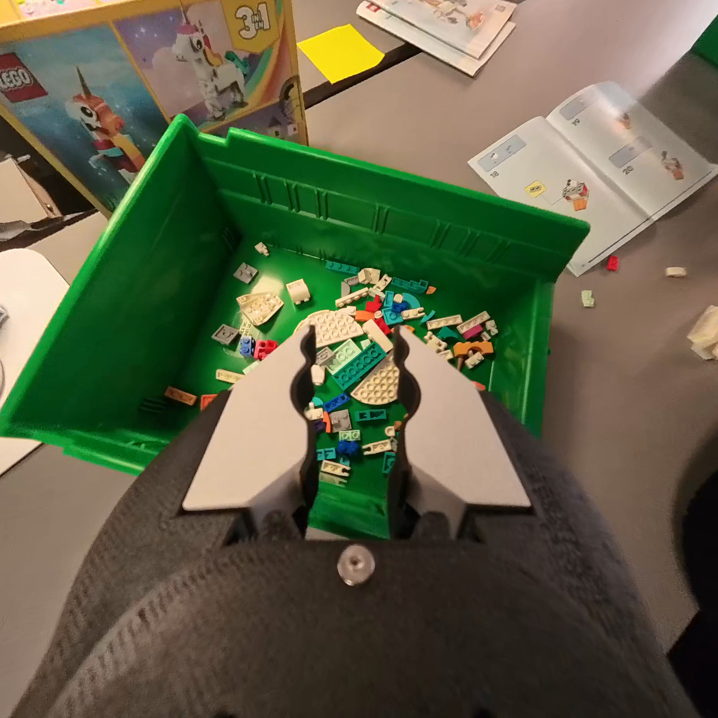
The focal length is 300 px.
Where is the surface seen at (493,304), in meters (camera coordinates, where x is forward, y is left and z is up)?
(0.282, -0.126, 0.051)

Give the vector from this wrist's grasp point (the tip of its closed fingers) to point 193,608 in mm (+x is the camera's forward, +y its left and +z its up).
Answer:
(-107, 25, -52)

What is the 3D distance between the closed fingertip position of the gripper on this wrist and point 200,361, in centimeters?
16.8

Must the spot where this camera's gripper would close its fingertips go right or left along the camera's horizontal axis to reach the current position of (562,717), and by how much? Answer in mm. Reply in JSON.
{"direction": "right", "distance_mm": 25}

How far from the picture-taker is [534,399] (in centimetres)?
21.2

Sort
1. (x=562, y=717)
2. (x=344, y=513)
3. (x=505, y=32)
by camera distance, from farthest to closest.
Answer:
1. (x=505, y=32)
2. (x=344, y=513)
3. (x=562, y=717)

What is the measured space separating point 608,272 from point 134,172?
1.446ft

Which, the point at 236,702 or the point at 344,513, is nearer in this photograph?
the point at 236,702

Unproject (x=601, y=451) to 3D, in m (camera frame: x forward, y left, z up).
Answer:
(0.258, -0.207, -0.079)

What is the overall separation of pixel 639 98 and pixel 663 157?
105 millimetres

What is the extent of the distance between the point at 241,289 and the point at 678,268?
0.435 meters

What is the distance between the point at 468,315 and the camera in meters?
0.281

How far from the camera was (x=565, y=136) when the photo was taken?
34.9 centimetres

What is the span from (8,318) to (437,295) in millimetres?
369

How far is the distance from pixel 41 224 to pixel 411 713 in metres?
0.423

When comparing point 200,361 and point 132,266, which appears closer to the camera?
point 132,266

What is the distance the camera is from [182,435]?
7.9cm

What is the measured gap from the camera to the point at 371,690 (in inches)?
1.51

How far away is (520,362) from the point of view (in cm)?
22.9

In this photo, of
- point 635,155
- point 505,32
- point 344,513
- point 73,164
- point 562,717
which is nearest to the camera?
point 562,717

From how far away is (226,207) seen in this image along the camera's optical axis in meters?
0.255

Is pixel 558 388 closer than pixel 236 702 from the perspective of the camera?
No

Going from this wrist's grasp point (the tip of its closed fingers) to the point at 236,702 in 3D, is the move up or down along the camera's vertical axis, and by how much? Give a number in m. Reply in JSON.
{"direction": "down", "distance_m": 0.058}

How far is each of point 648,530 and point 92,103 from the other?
50.6cm

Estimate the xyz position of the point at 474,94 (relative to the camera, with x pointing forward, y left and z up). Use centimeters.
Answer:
(36.2, -13.9, 31.8)

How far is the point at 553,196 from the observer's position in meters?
0.320

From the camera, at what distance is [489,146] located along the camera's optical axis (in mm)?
342
